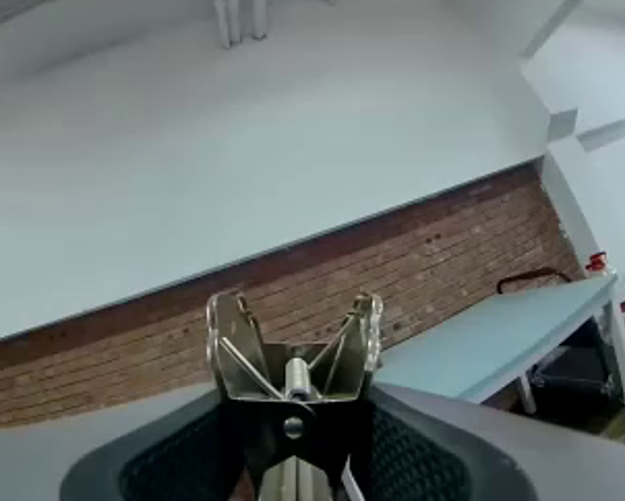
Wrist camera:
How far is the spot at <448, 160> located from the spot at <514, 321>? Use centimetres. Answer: 96.8 centimetres
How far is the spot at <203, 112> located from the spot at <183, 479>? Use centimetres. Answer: 165.5 centimetres
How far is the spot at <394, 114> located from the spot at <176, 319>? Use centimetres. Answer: 156.0 centimetres
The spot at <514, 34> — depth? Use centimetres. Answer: 163.7 centimetres
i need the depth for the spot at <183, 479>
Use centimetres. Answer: 6.9 centimetres
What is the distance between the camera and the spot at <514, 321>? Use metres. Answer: 1.028 metres
